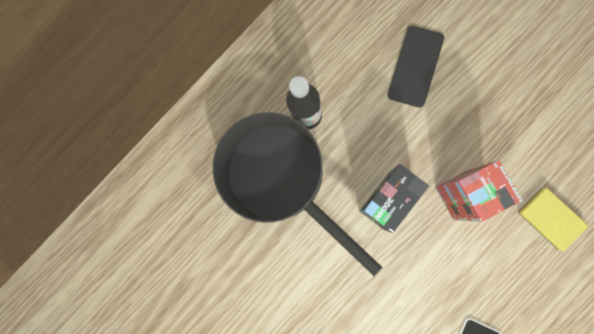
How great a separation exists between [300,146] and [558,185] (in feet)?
1.66

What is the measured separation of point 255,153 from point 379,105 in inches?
10.61

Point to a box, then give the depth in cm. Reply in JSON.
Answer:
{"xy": [478, 193], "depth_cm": 76.1}

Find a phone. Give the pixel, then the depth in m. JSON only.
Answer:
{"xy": [415, 66], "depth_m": 0.970}

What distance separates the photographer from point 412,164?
0.96 meters

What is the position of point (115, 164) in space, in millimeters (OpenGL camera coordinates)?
(-668, 9, -1781)

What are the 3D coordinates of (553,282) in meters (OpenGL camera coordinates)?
(0.488, -0.220, -0.918)

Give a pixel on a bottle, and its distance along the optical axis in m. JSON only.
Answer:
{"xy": [304, 103], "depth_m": 0.810}

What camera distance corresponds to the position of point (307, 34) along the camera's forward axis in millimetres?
1003

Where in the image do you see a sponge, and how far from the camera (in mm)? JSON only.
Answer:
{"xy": [553, 219], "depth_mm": 905}

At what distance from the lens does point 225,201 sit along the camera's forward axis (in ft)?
2.86

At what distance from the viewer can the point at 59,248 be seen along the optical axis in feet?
3.29

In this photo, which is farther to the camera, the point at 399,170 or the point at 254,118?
the point at 254,118

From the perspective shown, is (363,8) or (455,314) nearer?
(455,314)

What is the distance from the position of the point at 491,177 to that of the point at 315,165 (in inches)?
13.45

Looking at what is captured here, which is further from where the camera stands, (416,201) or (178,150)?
(178,150)

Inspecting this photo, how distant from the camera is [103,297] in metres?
0.99

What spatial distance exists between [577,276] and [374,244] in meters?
0.38

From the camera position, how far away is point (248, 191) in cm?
97.8

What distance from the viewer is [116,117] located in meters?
1.80

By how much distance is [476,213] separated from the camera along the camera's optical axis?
0.76 meters
